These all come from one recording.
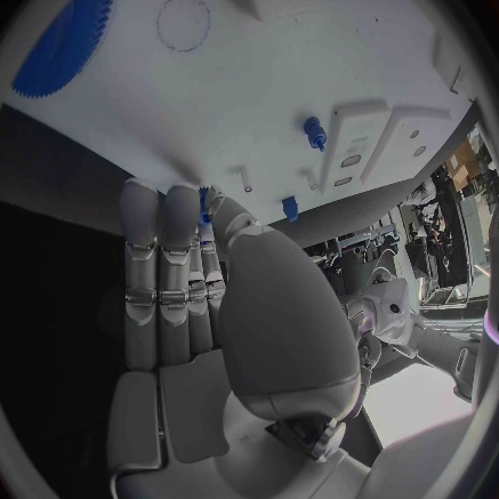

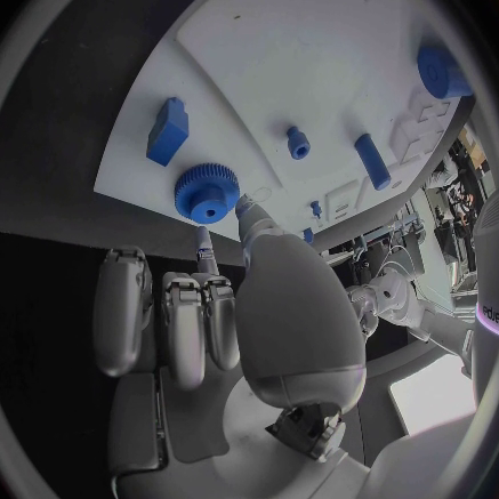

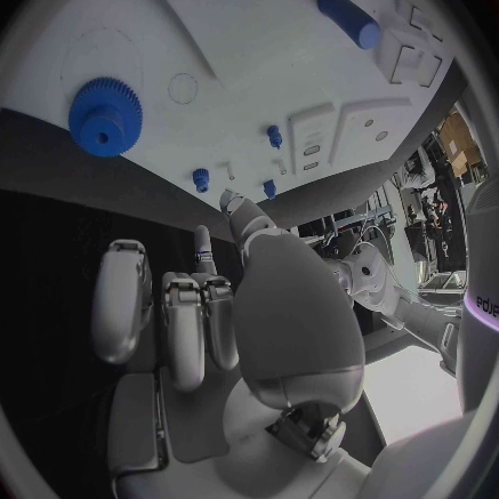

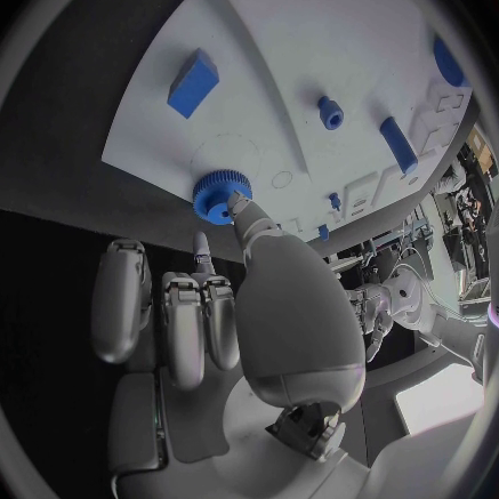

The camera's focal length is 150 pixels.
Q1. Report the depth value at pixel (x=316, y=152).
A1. 0.110 metres

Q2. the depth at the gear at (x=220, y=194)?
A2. 0.129 metres

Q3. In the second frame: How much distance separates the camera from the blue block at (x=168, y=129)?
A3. 0.054 metres

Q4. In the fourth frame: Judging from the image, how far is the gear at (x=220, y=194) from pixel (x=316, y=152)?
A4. 0.086 metres

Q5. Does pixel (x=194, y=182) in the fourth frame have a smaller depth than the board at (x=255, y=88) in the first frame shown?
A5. no

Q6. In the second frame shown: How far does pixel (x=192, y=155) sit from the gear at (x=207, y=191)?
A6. 0.026 metres

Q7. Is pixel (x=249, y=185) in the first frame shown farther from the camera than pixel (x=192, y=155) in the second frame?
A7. yes

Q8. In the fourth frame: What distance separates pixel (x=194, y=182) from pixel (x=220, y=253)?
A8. 0.198 metres

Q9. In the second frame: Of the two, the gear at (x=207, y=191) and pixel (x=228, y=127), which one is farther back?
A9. the gear at (x=207, y=191)

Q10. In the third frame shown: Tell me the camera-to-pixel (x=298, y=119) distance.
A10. 0.136 metres

